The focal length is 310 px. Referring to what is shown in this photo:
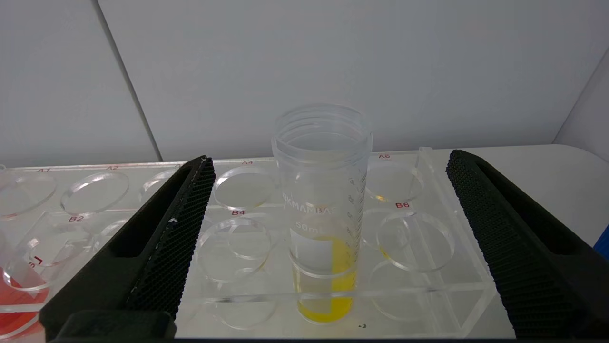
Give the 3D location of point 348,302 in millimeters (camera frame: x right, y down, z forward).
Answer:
(18, 54, 133)

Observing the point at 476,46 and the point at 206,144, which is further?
the point at 206,144

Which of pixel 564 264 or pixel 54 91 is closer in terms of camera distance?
pixel 564 264

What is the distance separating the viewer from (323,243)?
0.338ft

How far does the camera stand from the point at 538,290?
0.242 ft

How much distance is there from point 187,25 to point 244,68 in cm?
5.1

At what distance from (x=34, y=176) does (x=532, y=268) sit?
0.233 m

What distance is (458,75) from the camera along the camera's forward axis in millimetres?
263

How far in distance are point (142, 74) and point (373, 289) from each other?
0.773ft

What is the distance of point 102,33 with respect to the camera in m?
0.227

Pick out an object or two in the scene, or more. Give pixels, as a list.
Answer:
- yellow tube (323, 209)

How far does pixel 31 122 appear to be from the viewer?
270 mm

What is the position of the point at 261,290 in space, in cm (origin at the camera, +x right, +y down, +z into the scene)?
(-2.6, 6.5, 17.5)

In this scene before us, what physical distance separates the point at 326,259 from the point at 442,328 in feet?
0.319

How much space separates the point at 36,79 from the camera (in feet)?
0.810

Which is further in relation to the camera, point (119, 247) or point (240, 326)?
point (240, 326)

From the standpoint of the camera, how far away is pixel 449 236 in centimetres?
20.7

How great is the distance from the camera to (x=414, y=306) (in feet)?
0.549
